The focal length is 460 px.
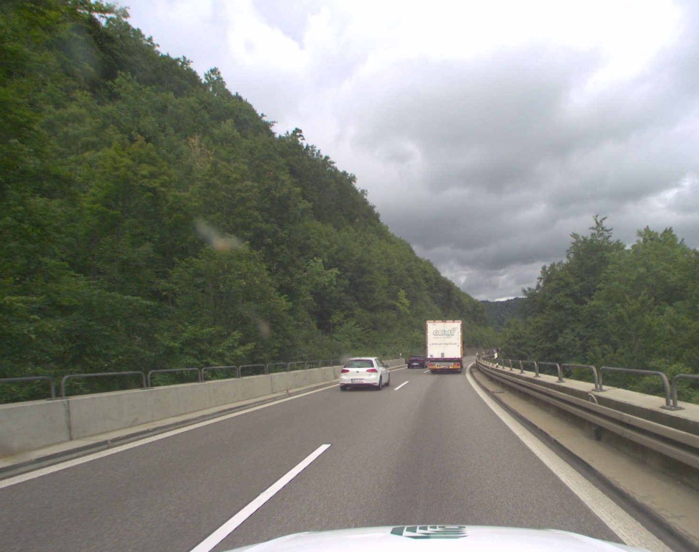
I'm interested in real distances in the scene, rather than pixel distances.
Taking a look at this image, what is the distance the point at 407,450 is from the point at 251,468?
7.57 feet

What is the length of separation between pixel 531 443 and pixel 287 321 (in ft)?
65.5

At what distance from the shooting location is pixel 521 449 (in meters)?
6.46

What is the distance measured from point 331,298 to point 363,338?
7.43m

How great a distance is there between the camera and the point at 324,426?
961 cm

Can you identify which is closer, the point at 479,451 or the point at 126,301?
the point at 479,451

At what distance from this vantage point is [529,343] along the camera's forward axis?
174 ft

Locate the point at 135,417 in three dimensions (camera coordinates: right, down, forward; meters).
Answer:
(-4.39, 2.97, 10.08)

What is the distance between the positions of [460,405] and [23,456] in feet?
31.3

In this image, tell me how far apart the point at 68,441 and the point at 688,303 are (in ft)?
106

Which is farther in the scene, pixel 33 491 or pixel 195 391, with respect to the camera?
pixel 195 391

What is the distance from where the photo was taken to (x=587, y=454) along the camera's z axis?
17.9 feet

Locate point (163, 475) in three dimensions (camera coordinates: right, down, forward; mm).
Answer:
(-2390, 2580, 6099)

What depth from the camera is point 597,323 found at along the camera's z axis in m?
44.3

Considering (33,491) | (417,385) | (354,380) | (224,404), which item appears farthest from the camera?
(417,385)

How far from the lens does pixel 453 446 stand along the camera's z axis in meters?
6.85

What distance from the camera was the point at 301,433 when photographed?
885 centimetres

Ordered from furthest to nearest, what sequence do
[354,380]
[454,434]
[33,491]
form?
[354,380]
[454,434]
[33,491]

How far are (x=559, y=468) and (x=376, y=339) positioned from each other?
6432cm

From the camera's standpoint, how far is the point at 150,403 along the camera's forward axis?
10605 millimetres

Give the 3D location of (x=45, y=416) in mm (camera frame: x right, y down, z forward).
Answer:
(-4845, 2302, 8050)

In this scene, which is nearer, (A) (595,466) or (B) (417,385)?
(A) (595,466)

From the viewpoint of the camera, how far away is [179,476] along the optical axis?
19.6 feet
